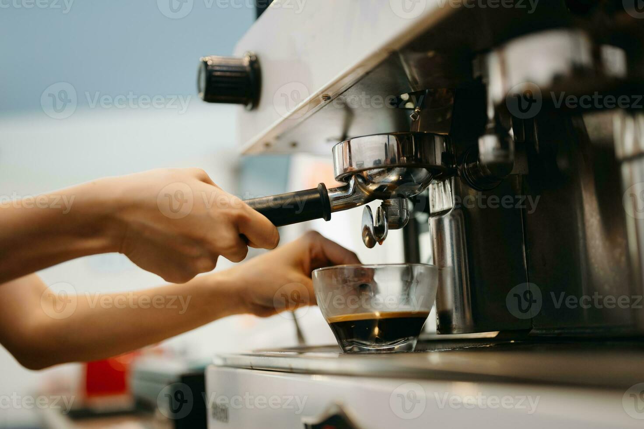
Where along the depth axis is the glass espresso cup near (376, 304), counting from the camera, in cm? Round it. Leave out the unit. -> 62
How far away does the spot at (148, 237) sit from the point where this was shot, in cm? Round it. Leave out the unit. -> 62
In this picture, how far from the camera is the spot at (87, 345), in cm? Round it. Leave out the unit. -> 92
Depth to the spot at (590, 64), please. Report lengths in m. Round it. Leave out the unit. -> 0.52
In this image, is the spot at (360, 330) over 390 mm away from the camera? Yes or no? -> Yes
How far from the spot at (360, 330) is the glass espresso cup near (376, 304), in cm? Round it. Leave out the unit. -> 2
